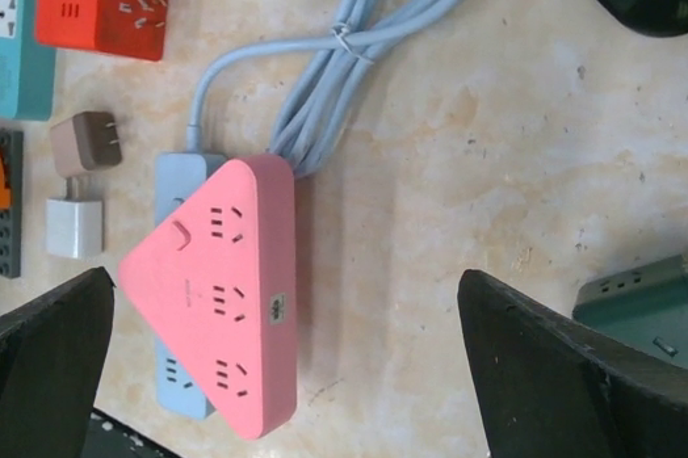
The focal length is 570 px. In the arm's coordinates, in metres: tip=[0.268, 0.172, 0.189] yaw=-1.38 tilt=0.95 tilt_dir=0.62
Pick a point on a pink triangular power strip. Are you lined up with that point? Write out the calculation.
Pink triangular power strip: at (206, 274)
Spot straight below the gripper: (459, 230)
Offset right in the picture: about -0.118 m
Offset up in the picture: about -0.024 m
Picture right, in the arm's axes = (cos(yaw), sin(yaw)) = (cos(-1.38), sin(-1.38)) = (0.190, -0.982)
Picture up, in the arm's axes = (-sin(yaw), cos(yaw)) = (0.982, 0.190)
Move = offset right * picture right + offset up * picture up = -0.118 * (0.190, -0.982) + (-0.024) * (0.982, 0.190) = (-0.046, 0.111) m
Goal = tip + move = (0.268, 0.172) + (-0.046, 0.111) = (0.222, 0.283) m
Distance to move = sqrt((-0.046)^2 + 0.111^2) = 0.120 m
Lined up (within 0.02 m)? 0.120 >= 0.02, so no
